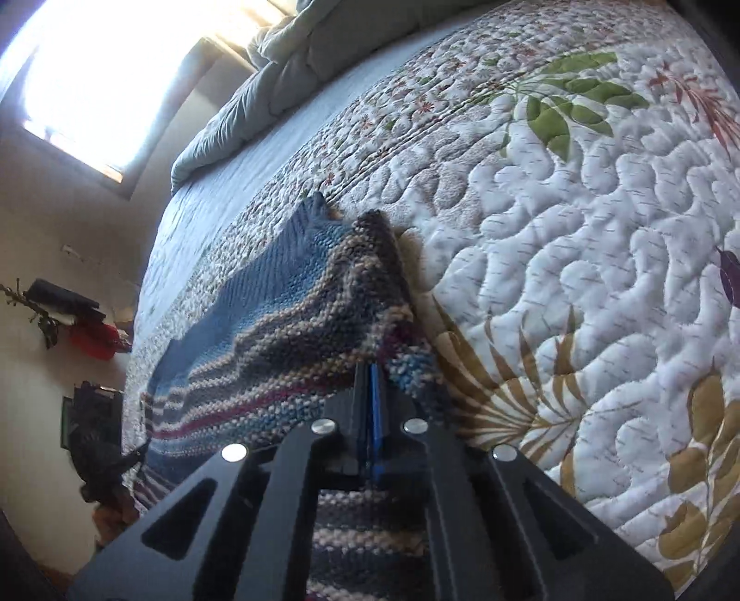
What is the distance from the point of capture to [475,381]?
0.101 meters

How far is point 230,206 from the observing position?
379mm

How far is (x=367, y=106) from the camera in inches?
9.08

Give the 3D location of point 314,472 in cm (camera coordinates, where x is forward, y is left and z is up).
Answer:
(6.3, 1.5, -4.3)

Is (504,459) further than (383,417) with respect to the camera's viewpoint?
No

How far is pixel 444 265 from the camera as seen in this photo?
0.129 metres

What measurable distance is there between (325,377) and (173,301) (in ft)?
1.530

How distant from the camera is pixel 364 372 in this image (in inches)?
4.24

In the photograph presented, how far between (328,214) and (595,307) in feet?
0.609

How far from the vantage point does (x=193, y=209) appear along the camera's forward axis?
0.573 metres

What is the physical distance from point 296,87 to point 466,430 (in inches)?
21.02

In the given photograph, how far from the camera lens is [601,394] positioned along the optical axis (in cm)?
6.8

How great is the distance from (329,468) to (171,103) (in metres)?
1.896

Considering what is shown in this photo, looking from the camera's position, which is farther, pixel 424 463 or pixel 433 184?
pixel 433 184

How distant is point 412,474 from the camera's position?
0.064m

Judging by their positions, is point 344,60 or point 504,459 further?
point 344,60

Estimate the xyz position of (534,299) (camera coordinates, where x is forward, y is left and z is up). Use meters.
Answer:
(0.096, -0.062, 0.002)

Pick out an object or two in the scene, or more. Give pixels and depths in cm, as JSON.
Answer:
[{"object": "striped knit garment", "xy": [287, 324], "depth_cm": 14.7}]
